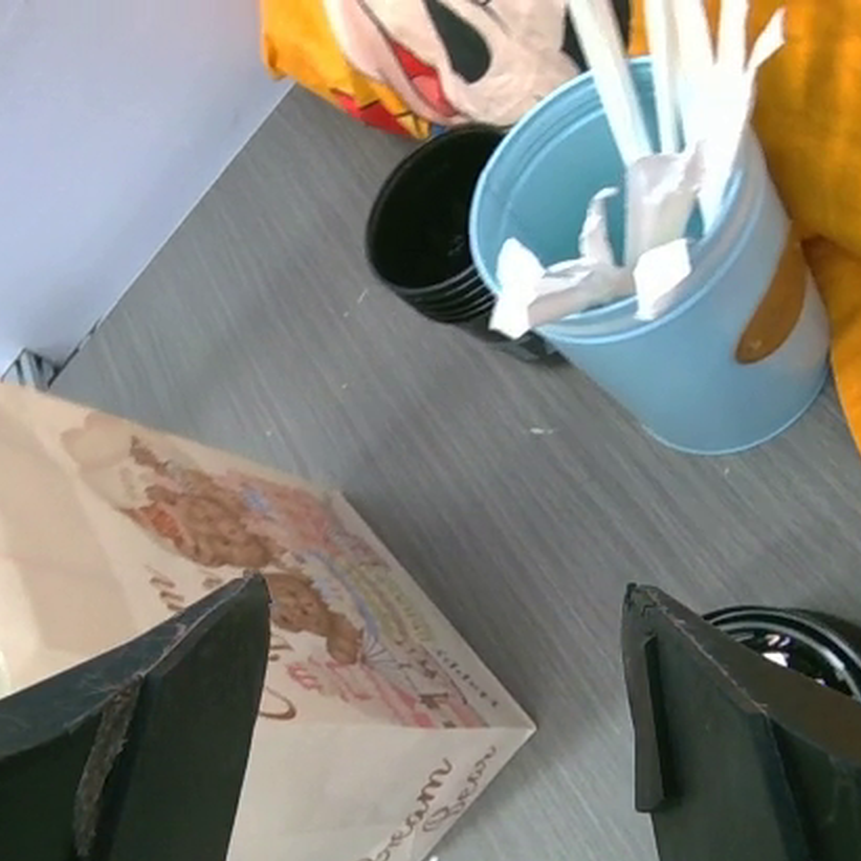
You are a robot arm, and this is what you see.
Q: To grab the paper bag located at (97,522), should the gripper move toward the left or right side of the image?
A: Left.
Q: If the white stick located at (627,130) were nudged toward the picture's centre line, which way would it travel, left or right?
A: Left.
